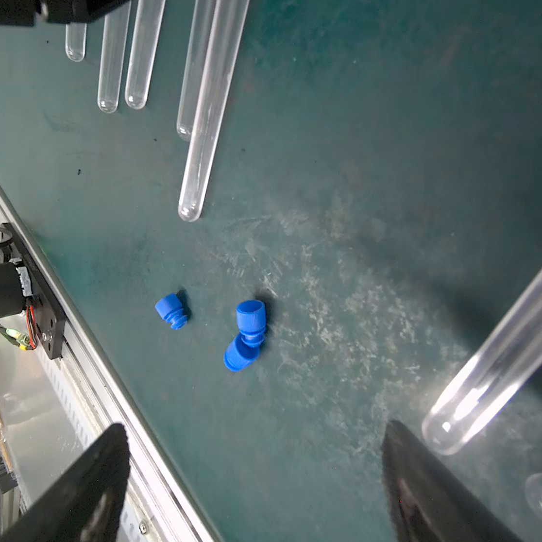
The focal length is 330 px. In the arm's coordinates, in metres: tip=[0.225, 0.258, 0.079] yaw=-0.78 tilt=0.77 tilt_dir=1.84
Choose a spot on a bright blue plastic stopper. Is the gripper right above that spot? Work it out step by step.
Bright blue plastic stopper: at (250, 311)
Going straight down, the gripper lands at: (352, 362)
Error right in the picture ≈ -0.049 m
Error up in the picture ≈ 0.016 m
Picture right, in the arm's axes = (cos(yaw), sin(yaw)) = (cos(-0.78), sin(-0.78)) = (0.711, -0.703)
Picture up, in the arm's axes = (-sin(yaw), cos(yaw)) = (0.703, 0.711)
Move = error right × picture right + error up × picture up = -0.049 × (0.711, -0.703) + 0.016 × (0.703, 0.711) = (-0.024, 0.046) m
Target = tip + move = (0.225, 0.258) + (-0.024, 0.046) = (0.201, 0.304) m
Length of the move = √((-0.024)² + 0.046²) = 0.052 m
Lined up (within 0.02 m)? 0.052 ≥ 0.02, so no
